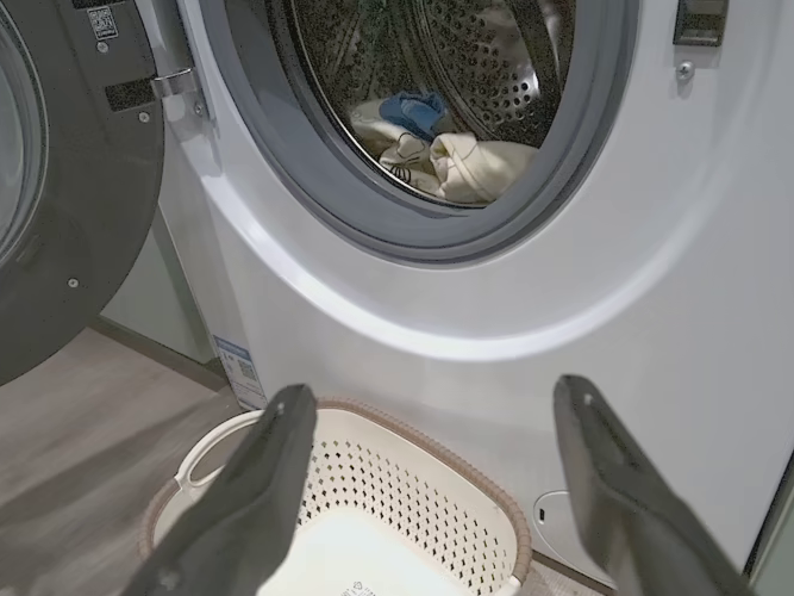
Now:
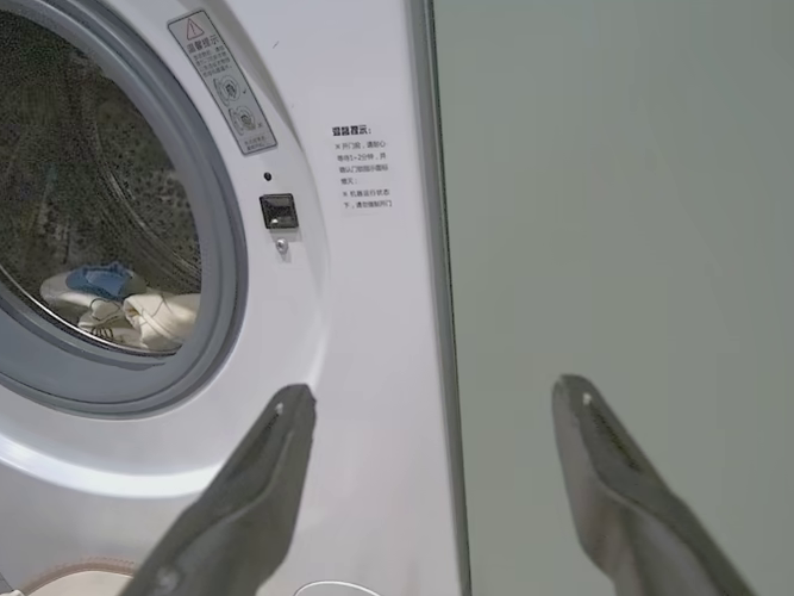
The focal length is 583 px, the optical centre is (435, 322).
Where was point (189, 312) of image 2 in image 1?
[502, 162]
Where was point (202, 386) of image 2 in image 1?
[511, 246]
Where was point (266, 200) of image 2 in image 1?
[685, 3]
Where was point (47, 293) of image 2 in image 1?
[356, 120]
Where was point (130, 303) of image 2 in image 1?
[441, 142]
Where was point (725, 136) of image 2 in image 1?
out of view
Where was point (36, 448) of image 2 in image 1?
[321, 279]
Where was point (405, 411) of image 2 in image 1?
[783, 328]
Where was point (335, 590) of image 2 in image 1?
hidden
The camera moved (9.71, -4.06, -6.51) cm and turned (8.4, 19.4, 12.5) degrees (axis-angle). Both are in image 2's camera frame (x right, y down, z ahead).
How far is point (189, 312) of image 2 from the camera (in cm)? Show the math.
In image 1: (502, 162)
Lens distortion: small
Without the rotation = (502, 162) rotated by (-8.4, -19.4, -12.5) degrees = (277, 259)
Parallax in x = 277 - 189 = 88 px
Pixels from centre = 277 - 435 = -158 px
Depth = (focal length × move right - pixels from centre × move ahead) / parallax = (583 × 9.71 - (-158) × (-6.51)) / 88 = (5660.93 - 1028.58) / 88 = 4632.35 / 88 = 52.6 cm
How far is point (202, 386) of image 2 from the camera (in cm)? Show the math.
In image 1: (511, 246)
Lens distortion: small
Without the rotation = (511, 246) rotated by (-8.4, -19.4, -12.5) degrees = (304, 339)
Parallax in x = 304 - 202 = 102 px
Pixels from centre = 304 - 435 = -131 px
Depth = (focal length × move right - pixels from centre × move ahead) / parallax = (583 × 9.71 - (-131) × (-6.51)) / 102 = (5660.93 - 852.81) / 102 = 4808.12 / 102 = 47.1 cm
